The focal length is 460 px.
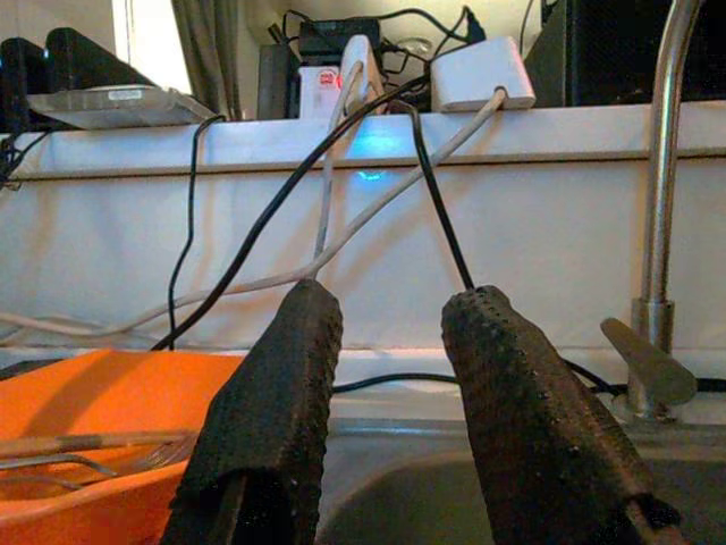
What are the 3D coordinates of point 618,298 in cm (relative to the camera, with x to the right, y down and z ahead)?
(21.0, 2.6, 37.1)

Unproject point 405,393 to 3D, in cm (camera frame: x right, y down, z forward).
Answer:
(3.6, 10.7, 38.4)

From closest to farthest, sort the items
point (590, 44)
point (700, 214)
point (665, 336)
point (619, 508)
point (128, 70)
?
point (619, 508) < point (665, 336) < point (700, 214) < point (590, 44) < point (128, 70)

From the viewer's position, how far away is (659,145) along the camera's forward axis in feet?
1.017

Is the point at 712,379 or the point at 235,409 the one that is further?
the point at 712,379

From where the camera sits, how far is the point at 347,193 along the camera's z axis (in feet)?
1.258

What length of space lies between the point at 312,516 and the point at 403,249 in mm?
325

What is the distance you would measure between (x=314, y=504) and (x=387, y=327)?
0.331 m

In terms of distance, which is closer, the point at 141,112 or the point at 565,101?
the point at 141,112

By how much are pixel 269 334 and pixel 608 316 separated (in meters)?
0.366

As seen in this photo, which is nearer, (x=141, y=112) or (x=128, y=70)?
(x=141, y=112)

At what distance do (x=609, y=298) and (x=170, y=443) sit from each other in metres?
0.342

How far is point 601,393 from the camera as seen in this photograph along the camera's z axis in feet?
1.182

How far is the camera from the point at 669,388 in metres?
0.290

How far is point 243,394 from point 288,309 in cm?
2.6

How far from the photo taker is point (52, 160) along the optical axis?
39.9cm

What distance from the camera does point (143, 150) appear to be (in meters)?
0.389

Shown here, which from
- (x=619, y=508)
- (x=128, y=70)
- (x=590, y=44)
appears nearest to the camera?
(x=619, y=508)

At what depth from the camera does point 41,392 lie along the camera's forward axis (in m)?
0.283

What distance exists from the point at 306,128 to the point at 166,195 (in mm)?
144

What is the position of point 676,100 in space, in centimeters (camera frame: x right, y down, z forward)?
(21.0, -11.1, 30.3)

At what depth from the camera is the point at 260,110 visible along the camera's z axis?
438 millimetres

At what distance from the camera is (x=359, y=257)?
38.9 centimetres
